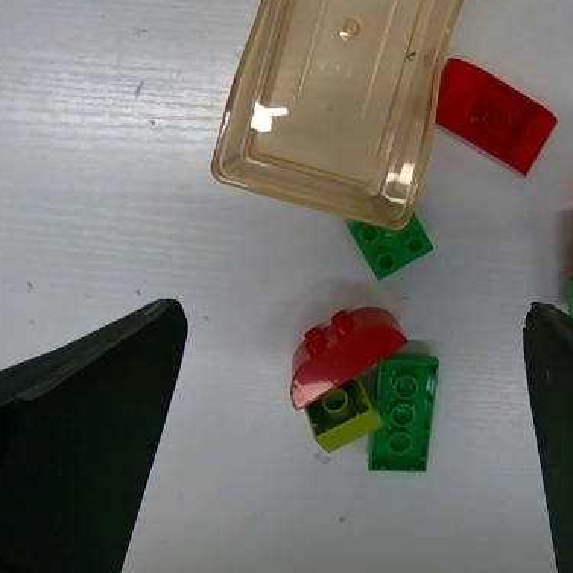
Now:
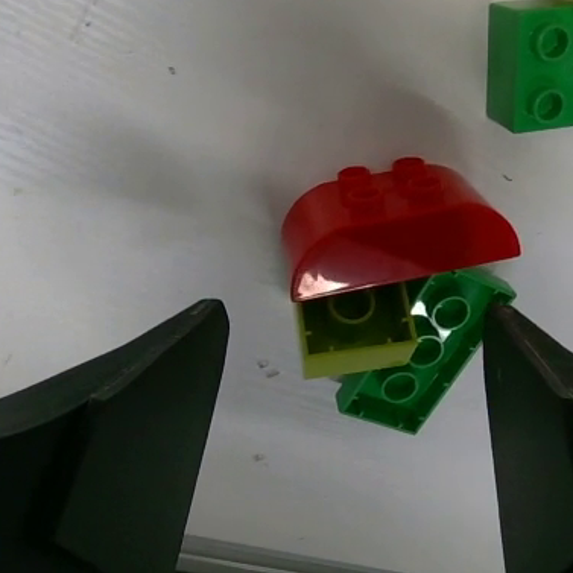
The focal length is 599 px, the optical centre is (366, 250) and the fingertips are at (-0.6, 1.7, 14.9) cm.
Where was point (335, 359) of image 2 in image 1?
[330, 434]
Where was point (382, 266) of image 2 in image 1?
[334, 375]
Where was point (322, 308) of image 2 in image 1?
[320, 408]
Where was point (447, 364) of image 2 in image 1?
[423, 418]
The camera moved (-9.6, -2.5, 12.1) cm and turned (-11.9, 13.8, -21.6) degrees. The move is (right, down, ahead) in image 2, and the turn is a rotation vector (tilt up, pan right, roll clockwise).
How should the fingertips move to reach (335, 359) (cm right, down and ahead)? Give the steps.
Match in image 1: (330, 434)
Lens distortion: small
Corrected for the turn = (330, 434) rotated by (11.9, -13.8, 21.6) degrees = (143, 259)
Shift in x = 143 - 335 = -192 px
Pixels from centre = 143 - 366 = -223 px
Depth = (focal length * move right - pixels from centre * move ahead) / shift = (599 * (-9.6) - (-223) * 12.1) / (-192) = (-5750.4 - (-2698.3)) / (-192) = -3052.1 / (-192) = 15.9 cm
Right of the camera = (x - centre x) * depth / focal length = (335 - 366) * 15.9 / 599 = -0.8 cm
Down from the camera = (y - centre y) * depth / focal length = (359 - 250) * 15.9 / 599 = 2.9 cm
From the fingertips = (right, down, depth) - fingertips = (-0.8, 2.9, 15.9) - (-0.6, 1.7, 14.9) = (-0.2, 1.2, 1.0) cm
If I closed now, would that point be between the fingertips? maybe
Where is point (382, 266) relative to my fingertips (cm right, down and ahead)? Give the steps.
Match in image 1: (334, 375)
Lens distortion: small
Corrected for the turn = (334, 375) rotated by (11.9, -13.8, 21.6) degrees = (167, 205)
Shift in x = 167 - 382 = -215 px
Pixels from centre = 167 - 366 = -199 px
Depth = (focal length * move right - pixels from centre * move ahead) / shift = (599 * (-9.6) - (-199) * 12.1) / (-215) = (-5750.4 - (-2407.9)) / (-215) = -3342.5 / (-215) = 15.5 cm
Right of the camera = (x - centre x) * depth / focal length = (382 - 366) * 15.5 / 599 = 0.4 cm
Down from the camera = (y - centre y) * depth / focal length = (266 - 250) * 15.5 / 599 = 0.4 cm
From the fingertips = (right, down, depth) - fingertips = (0.4, 0.4, 15.5) - (-0.6, 1.7, 14.9) = (1.0, -1.3, 0.6) cm
If I closed now, would that point be between the fingertips? maybe
